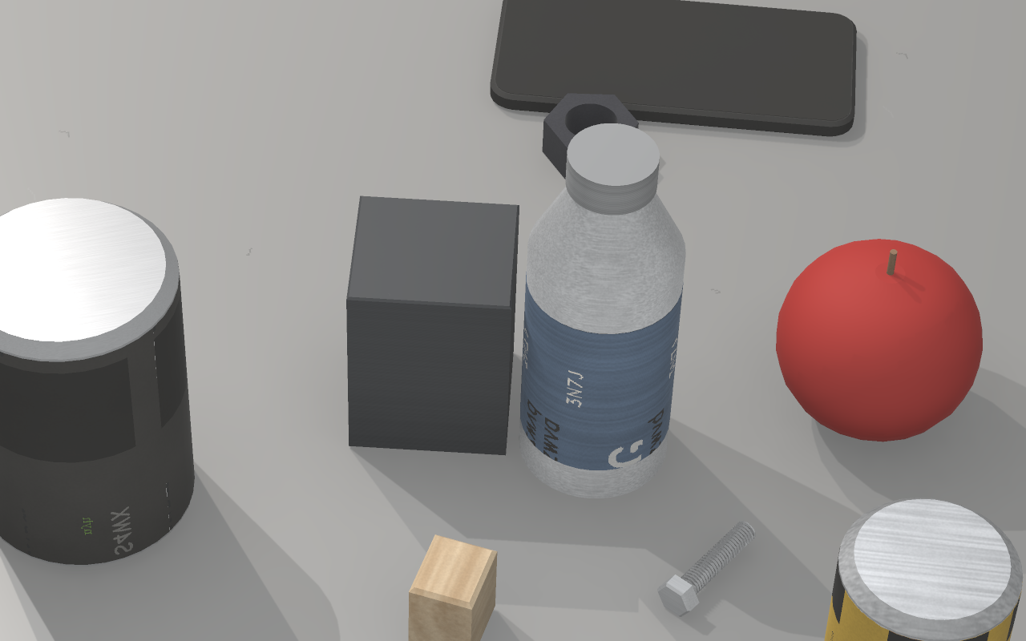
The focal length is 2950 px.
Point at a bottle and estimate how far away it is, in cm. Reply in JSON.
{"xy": [601, 320], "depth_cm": 97.2}
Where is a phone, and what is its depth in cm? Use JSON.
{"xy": [681, 62], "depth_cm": 118.9}
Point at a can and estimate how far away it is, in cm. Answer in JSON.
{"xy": [90, 384], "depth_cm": 94.1}
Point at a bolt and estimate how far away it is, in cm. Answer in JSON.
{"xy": [704, 570], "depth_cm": 100.3}
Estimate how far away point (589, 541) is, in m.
1.023
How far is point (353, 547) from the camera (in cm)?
101.8
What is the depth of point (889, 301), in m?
1.016
